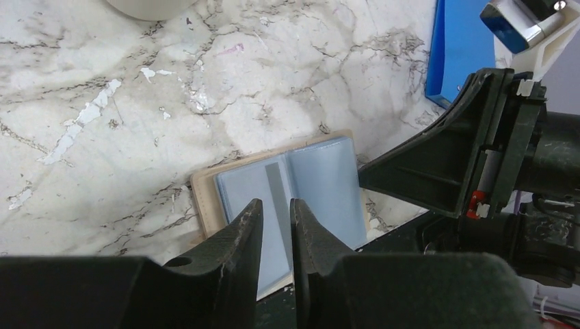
Tell me the distance between the camera and the surface at (552, 262). [centimetres]
29.4 centimetres
Which is further into the scene, the surface at (14, 20) or the surface at (356, 126)?
The surface at (356, 126)
how far away is the surface at (445, 136) from the camera in this shot
[centimetres]
20.8 centimetres
